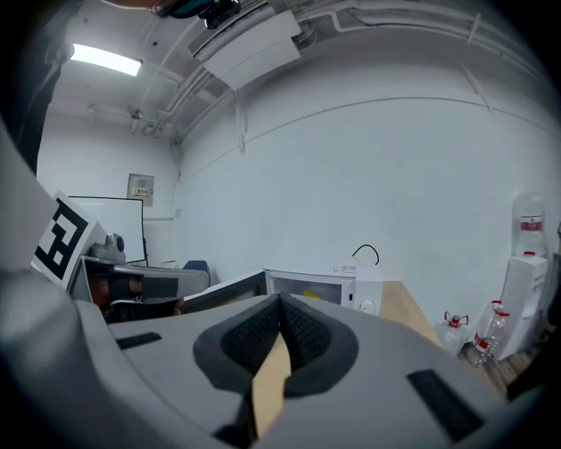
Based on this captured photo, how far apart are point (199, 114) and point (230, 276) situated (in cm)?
234.3

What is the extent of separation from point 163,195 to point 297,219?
7.305 ft

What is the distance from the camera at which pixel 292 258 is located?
100.0cm

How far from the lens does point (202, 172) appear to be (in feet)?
5.186

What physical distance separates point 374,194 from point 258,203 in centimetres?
88.1

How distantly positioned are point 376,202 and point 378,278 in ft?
1.988

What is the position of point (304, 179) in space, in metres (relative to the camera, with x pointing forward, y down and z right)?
(0.950, -0.327, 0.176)

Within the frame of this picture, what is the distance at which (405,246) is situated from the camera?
0.642 m

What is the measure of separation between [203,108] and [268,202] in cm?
187.1

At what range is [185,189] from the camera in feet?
5.979

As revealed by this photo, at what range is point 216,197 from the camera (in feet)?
4.669

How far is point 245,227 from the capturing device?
121.3 cm

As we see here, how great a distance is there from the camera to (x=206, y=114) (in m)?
1.504

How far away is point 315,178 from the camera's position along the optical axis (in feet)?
2.995

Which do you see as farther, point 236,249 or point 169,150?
point 169,150

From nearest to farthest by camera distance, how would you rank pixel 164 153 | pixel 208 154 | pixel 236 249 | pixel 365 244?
pixel 365 244
pixel 236 249
pixel 208 154
pixel 164 153

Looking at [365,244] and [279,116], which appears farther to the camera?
[279,116]

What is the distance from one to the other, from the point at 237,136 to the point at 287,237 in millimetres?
1195

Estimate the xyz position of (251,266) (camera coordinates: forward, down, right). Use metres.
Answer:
(1.187, 0.383, -0.261)

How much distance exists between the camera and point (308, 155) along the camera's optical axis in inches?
36.84

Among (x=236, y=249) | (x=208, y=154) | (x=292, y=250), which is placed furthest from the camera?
(x=208, y=154)

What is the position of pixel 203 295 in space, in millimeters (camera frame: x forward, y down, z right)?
(301, 184, -201)

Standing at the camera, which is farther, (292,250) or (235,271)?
(235,271)
